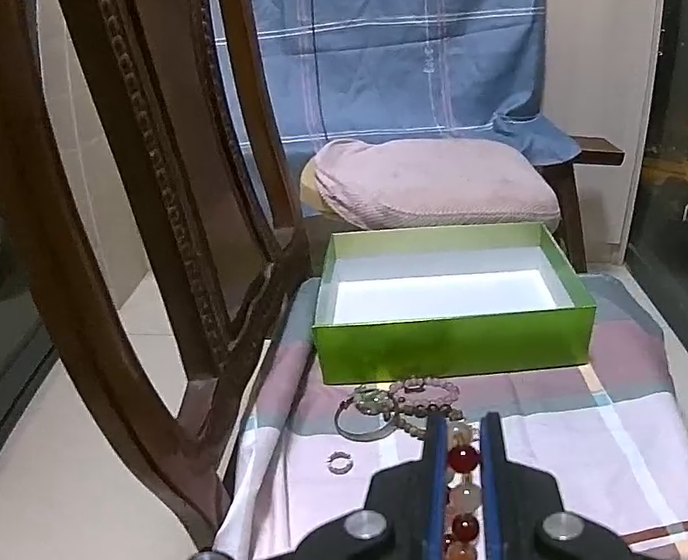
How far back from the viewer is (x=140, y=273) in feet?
5.313

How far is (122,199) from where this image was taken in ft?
4.891

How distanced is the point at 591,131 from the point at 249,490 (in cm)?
133.3

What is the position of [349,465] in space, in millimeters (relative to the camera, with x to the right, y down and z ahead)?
(1, 155, 408)

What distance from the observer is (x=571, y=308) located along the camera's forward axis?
446mm

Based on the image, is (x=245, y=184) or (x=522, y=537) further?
(x=245, y=184)

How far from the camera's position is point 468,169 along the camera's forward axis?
0.808 m

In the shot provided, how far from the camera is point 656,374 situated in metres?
0.441

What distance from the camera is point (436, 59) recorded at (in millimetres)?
1198

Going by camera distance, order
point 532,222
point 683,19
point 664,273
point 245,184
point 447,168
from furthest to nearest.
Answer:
point 664,273 > point 683,19 > point 447,168 > point 532,222 > point 245,184

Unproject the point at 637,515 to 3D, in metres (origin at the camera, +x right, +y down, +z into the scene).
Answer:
(0.218, 0.185, 0.313)

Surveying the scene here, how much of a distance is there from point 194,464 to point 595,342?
423 millimetres

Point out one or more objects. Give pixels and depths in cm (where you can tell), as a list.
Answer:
- open green box [452,343]: 47.3 cm
- blue sheet [394,21]: 116.0 cm
- bangle [365,427]
- carved wooden chair [130,103]: 30.2 cm
- pink cushion [435,182]: 76.1 cm
- small ring [340,461]

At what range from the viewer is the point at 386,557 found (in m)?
0.070

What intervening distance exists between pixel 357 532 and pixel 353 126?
1.223 meters

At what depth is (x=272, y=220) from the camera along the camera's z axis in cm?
62.0

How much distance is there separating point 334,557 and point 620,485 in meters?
0.377

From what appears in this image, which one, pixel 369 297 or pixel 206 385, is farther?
pixel 369 297
